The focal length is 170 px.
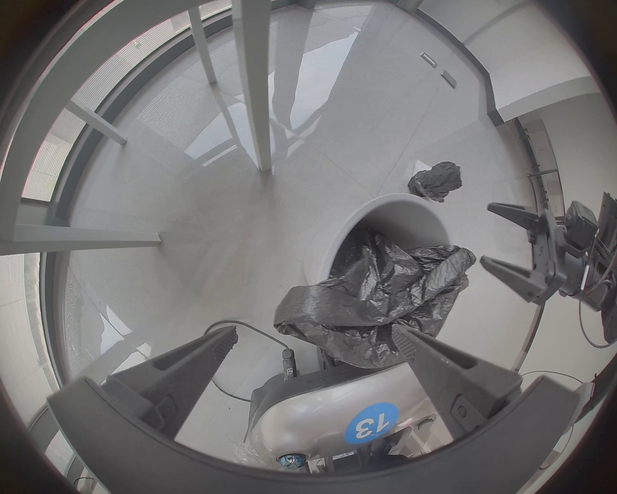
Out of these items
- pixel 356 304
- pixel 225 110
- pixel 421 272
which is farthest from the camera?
pixel 225 110

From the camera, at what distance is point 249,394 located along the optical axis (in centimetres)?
38.9

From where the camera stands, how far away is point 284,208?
0.389m

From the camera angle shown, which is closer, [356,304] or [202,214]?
[356,304]

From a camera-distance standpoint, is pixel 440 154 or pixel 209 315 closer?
pixel 209 315

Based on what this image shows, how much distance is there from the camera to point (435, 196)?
1.214ft

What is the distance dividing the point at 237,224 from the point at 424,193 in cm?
50.1

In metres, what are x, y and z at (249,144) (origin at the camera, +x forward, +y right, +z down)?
(0.363, -0.148, -0.261)

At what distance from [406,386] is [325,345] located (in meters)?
0.196

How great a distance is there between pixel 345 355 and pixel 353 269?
10.2 centimetres

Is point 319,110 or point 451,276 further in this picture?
point 319,110

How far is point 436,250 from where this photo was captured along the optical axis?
0.204 metres

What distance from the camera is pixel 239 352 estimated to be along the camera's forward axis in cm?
38.2

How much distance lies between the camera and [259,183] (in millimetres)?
374

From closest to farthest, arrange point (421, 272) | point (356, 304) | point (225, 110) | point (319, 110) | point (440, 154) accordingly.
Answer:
point (356, 304)
point (421, 272)
point (225, 110)
point (319, 110)
point (440, 154)

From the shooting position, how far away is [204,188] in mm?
349

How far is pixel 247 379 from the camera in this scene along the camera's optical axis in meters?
0.387

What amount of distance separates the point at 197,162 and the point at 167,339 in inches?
19.15

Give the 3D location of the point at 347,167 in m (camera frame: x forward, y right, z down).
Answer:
(0.413, 0.104, -0.217)

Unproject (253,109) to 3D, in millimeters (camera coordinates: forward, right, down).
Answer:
(169, -71, -179)

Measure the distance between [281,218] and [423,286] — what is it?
0.317 metres

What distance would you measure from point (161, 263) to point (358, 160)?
0.589 meters

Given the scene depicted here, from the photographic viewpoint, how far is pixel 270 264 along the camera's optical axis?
0.388 metres
